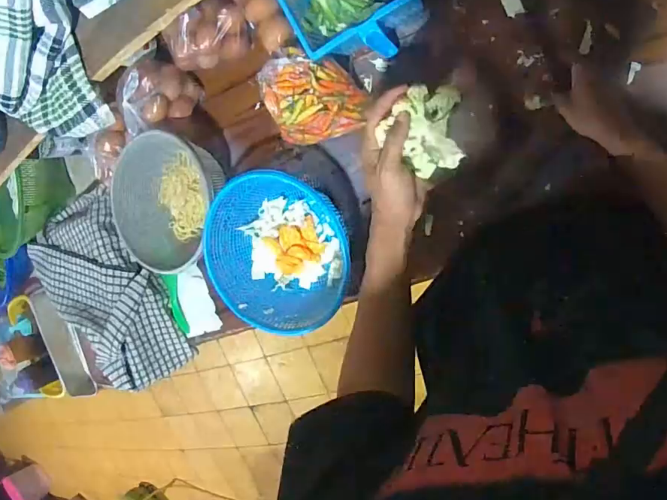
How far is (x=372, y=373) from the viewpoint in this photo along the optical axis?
0.475 metres

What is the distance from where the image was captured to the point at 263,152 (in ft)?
2.395

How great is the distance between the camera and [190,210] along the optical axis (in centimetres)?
78.0

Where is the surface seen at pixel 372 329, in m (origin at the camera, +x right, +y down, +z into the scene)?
(0.039, 0.082, 0.472)

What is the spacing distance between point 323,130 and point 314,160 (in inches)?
3.07

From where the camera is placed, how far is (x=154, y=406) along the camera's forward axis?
6.920 ft

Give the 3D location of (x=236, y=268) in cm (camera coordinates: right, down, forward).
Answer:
(-15.0, 2.9, 71.0)

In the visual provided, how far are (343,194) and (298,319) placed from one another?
0.651 ft

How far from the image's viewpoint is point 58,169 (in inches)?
34.39

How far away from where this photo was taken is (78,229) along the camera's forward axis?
813mm

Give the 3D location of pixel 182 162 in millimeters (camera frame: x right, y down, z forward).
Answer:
(-263, -147, 763)

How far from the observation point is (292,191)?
0.690 m

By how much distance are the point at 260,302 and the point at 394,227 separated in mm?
307

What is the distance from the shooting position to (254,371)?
178.4 centimetres

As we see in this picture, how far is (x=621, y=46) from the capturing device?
1.593ft
